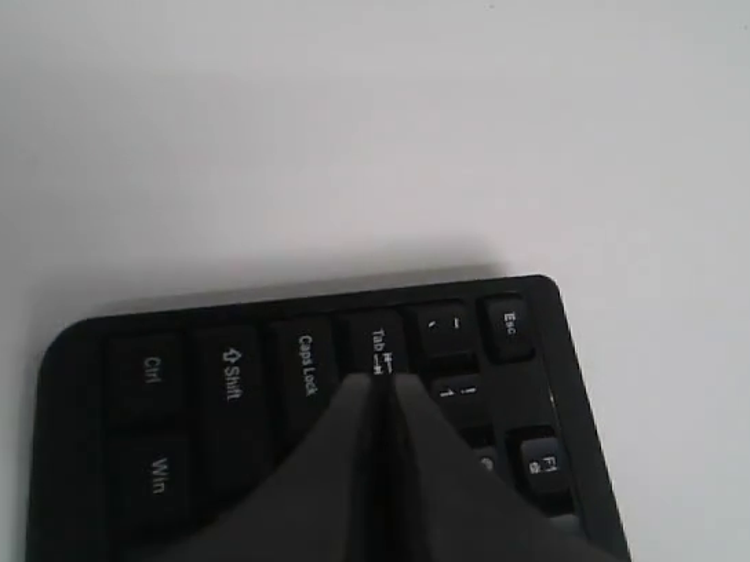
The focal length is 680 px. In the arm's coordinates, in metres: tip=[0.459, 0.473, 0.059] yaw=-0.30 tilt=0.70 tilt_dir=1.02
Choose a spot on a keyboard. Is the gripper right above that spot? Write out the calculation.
Keyboard: at (170, 411)
Where the gripper would land: (320, 472)
Error right in the picture ≈ -0.039 m
Error up in the picture ≈ 0.012 m
Picture right, in the arm's axes = (cos(yaw), sin(yaw)) = (cos(-0.30), sin(-0.30)) = (0.955, -0.296)
Picture up, in the arm's axes = (-sin(yaw), cos(yaw)) = (0.296, 0.955)
Move = error right × picture right + error up × picture up = -0.039 × (0.955, -0.296) + 0.012 × (0.296, 0.955) = (-0.034, 0.023) m
Target = tip + move = (0.459, 0.473) + (-0.034, 0.023) = (0.425, 0.496) m
Distance to move = √((-0.034)² + 0.023²) = 0.041 m
Lined up (within 0.02 m)? 0.041 ≥ 0.02, so no
